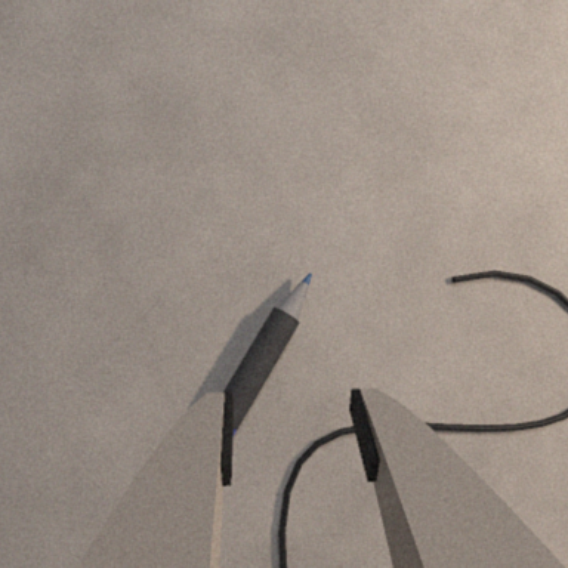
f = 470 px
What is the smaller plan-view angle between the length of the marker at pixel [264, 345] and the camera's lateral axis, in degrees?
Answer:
59
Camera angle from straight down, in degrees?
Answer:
11
